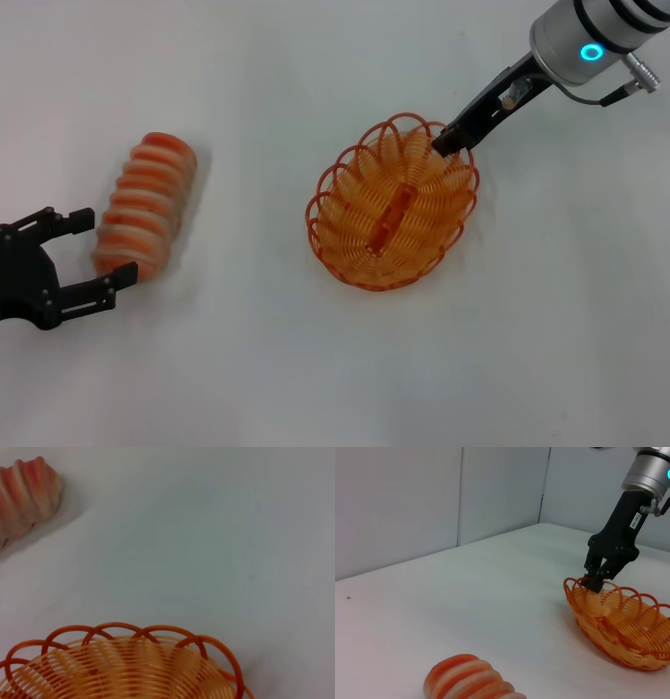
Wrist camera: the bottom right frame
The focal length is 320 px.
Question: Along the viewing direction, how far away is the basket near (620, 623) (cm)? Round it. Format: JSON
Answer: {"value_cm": 42}

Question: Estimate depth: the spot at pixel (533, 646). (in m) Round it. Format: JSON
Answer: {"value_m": 0.37}

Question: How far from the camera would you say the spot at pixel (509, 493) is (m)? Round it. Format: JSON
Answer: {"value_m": 0.79}

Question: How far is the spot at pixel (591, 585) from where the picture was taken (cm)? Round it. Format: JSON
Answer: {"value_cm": 43}

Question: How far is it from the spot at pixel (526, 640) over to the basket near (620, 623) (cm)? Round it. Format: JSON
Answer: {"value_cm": 13}

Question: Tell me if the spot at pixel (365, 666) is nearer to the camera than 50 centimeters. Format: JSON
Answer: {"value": true}

